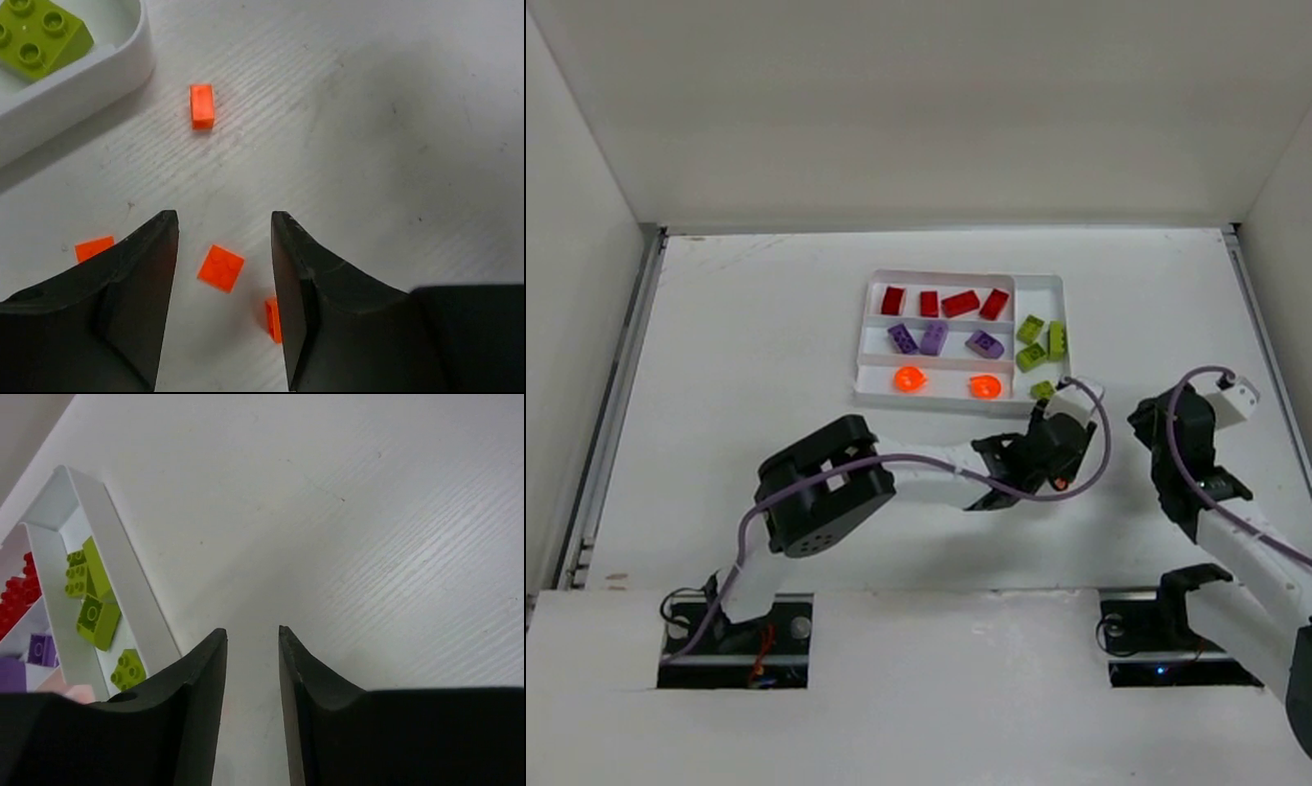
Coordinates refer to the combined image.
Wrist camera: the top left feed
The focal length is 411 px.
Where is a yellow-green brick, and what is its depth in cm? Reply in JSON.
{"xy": [32, 28], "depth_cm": 16.4}
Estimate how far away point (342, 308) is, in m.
0.060
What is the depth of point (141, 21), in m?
0.145
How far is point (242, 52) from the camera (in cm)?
19.6
